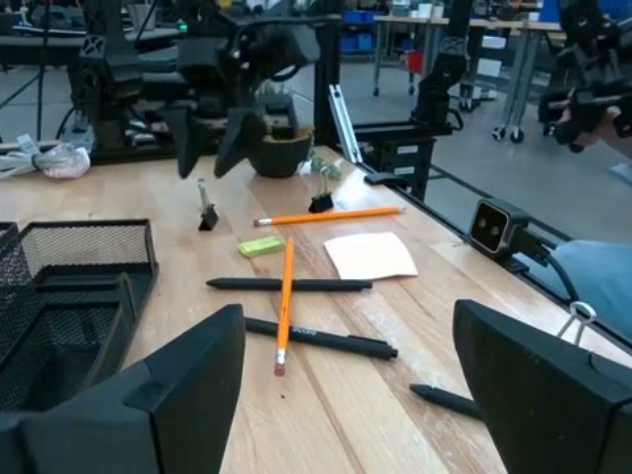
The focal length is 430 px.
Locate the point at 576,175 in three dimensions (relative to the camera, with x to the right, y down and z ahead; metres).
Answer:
(2.096, -0.494, 3.467)

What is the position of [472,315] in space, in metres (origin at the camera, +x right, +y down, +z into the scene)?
(0.035, 0.018, 0.097)

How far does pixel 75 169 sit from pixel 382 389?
53.6cm

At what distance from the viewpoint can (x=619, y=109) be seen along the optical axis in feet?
1.637

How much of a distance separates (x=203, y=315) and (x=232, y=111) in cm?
23.5

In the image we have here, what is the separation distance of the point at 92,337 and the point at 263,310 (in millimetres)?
128

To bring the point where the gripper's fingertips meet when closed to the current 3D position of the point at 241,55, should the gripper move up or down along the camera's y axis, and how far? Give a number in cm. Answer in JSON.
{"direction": "up", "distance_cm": 21.9}

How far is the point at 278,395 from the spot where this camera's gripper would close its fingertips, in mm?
185

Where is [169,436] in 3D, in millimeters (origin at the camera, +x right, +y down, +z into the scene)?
(-22, 30, 63)

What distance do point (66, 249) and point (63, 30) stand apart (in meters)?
1.000

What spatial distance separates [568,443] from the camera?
0.220 ft

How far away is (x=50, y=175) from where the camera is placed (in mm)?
588

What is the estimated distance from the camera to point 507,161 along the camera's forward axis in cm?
376.6

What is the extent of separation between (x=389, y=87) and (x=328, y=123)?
5667 mm

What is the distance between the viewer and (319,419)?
0.258 metres

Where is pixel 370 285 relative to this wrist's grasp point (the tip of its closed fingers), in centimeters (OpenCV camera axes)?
(4.1, 2.3, 27.0)

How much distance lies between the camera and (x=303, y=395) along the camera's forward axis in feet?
0.897

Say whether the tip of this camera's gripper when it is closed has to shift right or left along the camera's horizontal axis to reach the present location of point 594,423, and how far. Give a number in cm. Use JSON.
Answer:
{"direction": "right", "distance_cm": 3.3}

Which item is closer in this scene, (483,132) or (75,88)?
(75,88)

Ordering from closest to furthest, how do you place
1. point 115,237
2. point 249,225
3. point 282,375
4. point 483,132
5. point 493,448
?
point 493,448 < point 282,375 < point 115,237 < point 249,225 < point 483,132

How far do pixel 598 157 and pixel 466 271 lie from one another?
4.372 m

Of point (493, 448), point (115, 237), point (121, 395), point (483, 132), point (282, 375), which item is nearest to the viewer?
point (121, 395)

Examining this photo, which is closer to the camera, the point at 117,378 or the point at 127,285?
the point at 117,378

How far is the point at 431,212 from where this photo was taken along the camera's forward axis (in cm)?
53.8

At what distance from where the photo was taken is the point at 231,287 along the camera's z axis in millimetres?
374

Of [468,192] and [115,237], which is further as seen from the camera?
[468,192]

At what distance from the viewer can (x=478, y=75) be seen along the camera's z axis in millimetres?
5245
